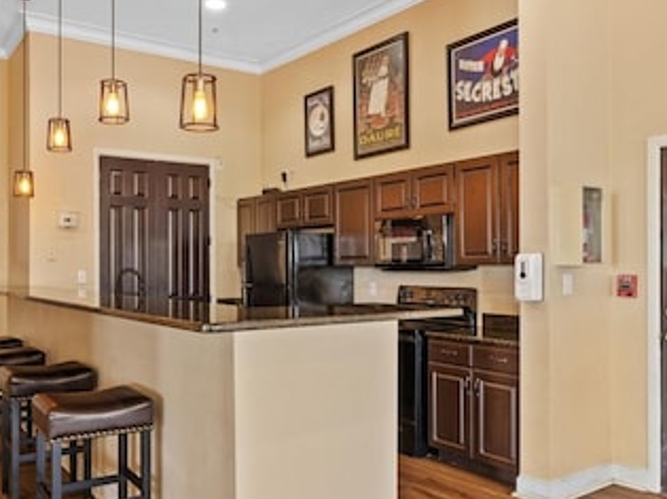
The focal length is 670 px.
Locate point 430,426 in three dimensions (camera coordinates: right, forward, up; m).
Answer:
(0.63, 4.43, -1.17)

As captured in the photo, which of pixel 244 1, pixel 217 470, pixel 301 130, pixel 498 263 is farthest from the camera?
pixel 301 130

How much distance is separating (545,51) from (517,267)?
3.81 feet

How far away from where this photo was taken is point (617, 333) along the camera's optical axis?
4.04 meters

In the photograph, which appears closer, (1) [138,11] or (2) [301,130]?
(1) [138,11]

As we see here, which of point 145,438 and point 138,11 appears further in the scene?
point 138,11

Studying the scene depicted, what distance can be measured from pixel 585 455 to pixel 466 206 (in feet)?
5.70

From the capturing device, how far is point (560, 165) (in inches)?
146

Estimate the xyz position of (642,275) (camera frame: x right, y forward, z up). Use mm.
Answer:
(1719, 3920, -155)

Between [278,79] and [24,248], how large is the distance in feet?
9.89

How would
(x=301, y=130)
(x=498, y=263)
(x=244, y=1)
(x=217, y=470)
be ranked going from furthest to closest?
(x=301, y=130) → (x=244, y=1) → (x=498, y=263) → (x=217, y=470)

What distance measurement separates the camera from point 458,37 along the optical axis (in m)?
4.97

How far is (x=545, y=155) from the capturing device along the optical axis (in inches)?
146

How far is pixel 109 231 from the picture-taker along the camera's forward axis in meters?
5.93

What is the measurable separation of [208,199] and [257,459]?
14.9 ft

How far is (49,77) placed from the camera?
559cm

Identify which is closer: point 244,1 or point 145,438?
point 145,438

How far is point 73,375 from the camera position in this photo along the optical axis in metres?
3.48

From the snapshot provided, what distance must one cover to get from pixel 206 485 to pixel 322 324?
2.56 ft

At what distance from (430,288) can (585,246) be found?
1.49 metres

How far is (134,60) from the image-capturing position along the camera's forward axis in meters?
6.16

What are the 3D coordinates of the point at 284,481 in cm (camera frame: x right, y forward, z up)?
(-19, 249, -88)

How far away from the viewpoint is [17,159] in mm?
5736
